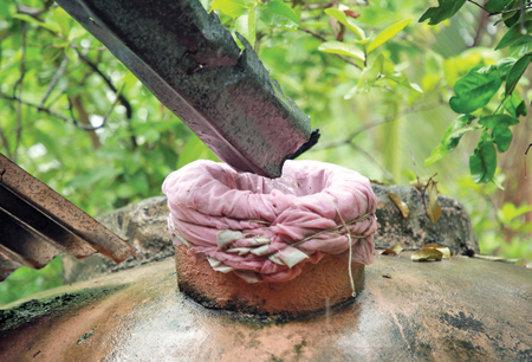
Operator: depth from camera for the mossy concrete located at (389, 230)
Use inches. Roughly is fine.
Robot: 44 in
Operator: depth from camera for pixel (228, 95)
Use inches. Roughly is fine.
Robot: 27 in
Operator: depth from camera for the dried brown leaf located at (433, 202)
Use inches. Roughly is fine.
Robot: 43 in
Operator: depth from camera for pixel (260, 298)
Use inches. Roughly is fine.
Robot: 30 in
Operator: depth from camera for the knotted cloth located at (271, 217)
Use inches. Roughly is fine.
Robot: 29 in
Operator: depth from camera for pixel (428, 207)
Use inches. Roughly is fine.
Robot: 44 in
